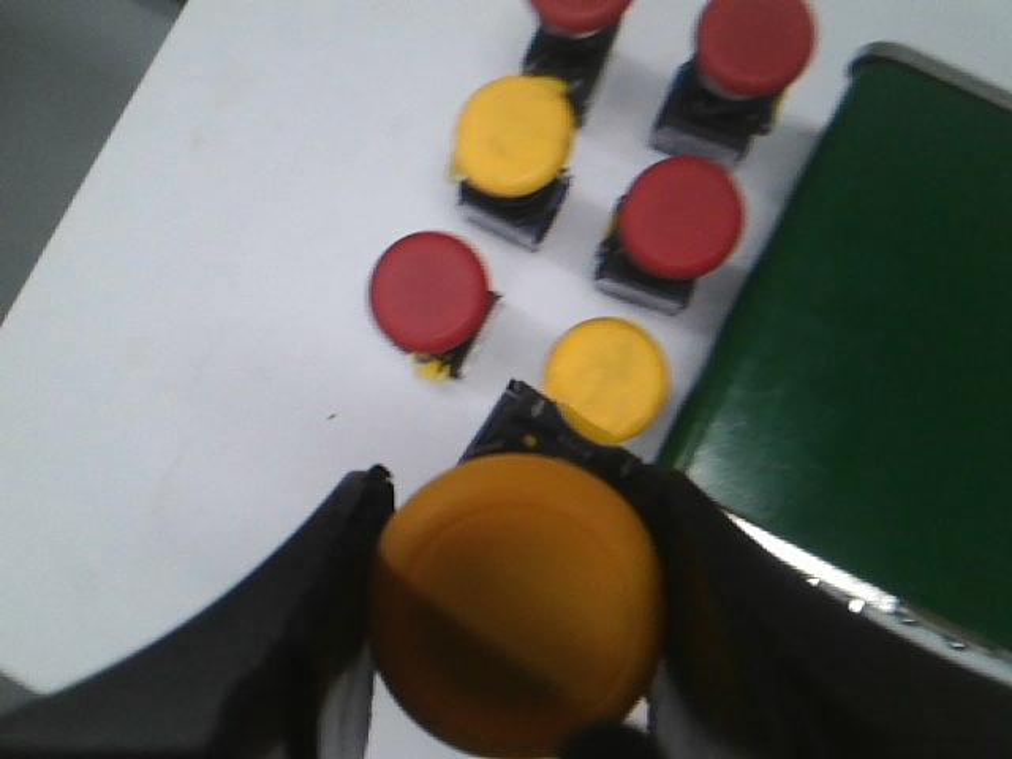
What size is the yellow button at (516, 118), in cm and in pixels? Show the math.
Actual span ≈ 3.9 cm
Endpoints: (509, 196), (520, 75)
Span in the image = √((520 − 509)² + (196 − 75)²) = 121 px
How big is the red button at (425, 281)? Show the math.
Actual span ≈ 3.8 cm
Endpoints: (410, 236), (448, 350)
Span in the image = √((448 − 410)² + (350 − 236)²) = 120 px
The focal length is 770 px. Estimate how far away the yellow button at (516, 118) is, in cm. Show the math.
Distance from the camera = focal length × actual span ÷ span in the image = 770 × 3.9 ÷ 121 = 24.8 cm
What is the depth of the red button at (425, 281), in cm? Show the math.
Distance from the camera = focal length × actual span ÷ span in the image = 770 × 3.8 ÷ 120 = 24.4 cm
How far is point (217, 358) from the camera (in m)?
0.32
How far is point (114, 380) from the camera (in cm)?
31.5
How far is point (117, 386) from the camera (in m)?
0.32
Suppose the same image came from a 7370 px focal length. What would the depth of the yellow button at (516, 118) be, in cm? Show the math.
Distance from the camera = focal length × actual span ÷ span in the image = 7370 × 3.9 ÷ 121 = 237.5 cm
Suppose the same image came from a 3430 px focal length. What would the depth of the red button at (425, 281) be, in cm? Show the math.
Distance from the camera = focal length × actual span ÷ span in the image = 3430 × 3.8 ÷ 120 = 108.6 cm
